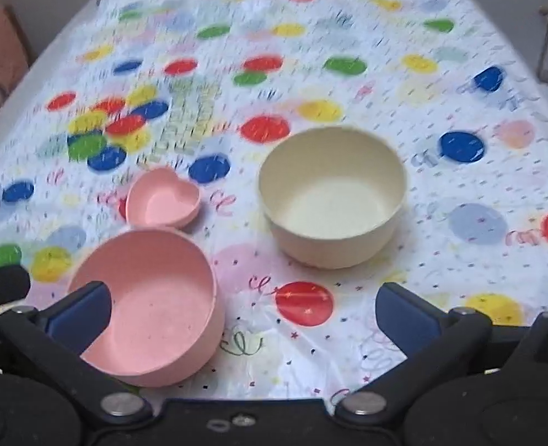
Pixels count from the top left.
Find which of pixel (77, 154) and pixel (132, 198) lies farther from the camera.
(a) pixel (77, 154)
(b) pixel (132, 198)
-> (a)
Work out how far pixel (189, 323) is from the camera's viewpoint.
(a) 118 mm
(b) 462 mm
(c) 293 mm
(d) 186 mm
-> (c)
How far is pixel (87, 106) away from pixel (77, 154)?
(a) 209 mm
(b) 100 mm
(c) 436 mm
-> (b)
Which has the lower depth value, pixel (288, 276) or pixel (388, 69)?
(a) pixel (288, 276)
(b) pixel (388, 69)
-> (a)
What's the range from the camera to pixel (87, 106)?
(a) 730 mm
(b) 490 mm
(c) 1623 mm
(d) 1088 mm
-> (b)
